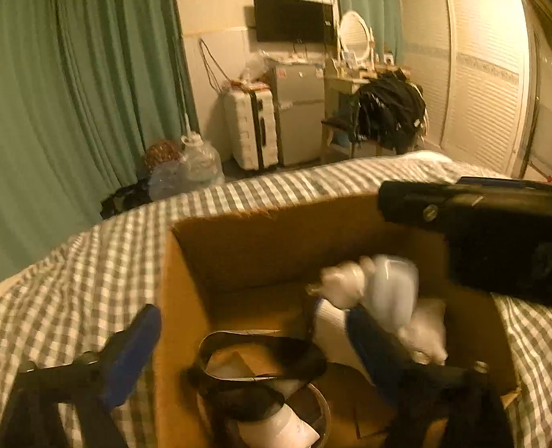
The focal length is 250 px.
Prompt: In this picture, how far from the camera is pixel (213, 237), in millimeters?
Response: Approximately 168 millimeters.

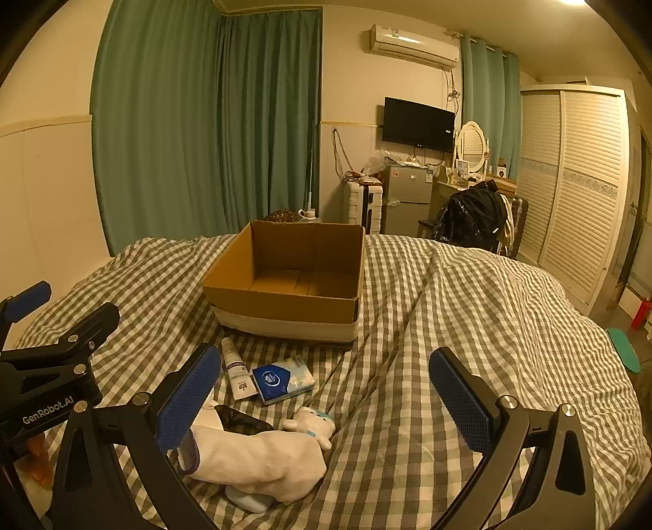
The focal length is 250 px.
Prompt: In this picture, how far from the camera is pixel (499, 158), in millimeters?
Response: Approximately 2028 millimeters.

